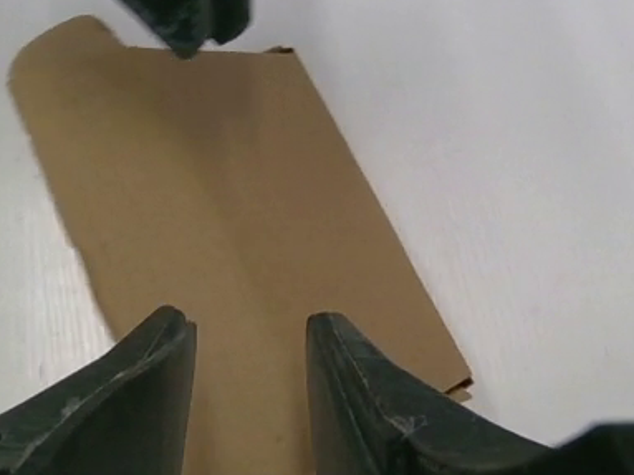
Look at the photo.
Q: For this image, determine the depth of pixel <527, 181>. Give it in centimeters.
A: Around 35.4 cm.
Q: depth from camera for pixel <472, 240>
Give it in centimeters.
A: Looks like 34.5 cm.
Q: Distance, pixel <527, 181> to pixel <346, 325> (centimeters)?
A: About 25.2 cm.
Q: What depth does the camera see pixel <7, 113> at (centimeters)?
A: Approximately 35.5 cm.
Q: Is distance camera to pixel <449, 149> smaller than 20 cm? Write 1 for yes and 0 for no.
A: 0
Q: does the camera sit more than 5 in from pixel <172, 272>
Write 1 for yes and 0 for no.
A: 1
